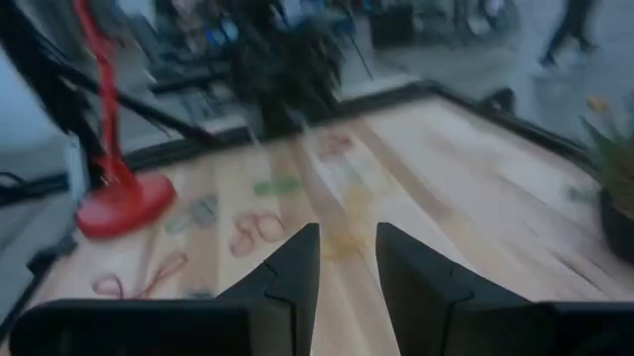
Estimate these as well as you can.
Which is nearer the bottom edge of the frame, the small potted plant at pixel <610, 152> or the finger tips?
The finger tips
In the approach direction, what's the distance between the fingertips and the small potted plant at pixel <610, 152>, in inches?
Approximately 7.5 in
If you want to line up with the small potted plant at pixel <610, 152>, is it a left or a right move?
Right
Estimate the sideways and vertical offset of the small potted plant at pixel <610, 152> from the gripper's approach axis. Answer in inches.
Right: 10.2 in, down: 1.0 in
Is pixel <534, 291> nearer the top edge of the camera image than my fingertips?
No
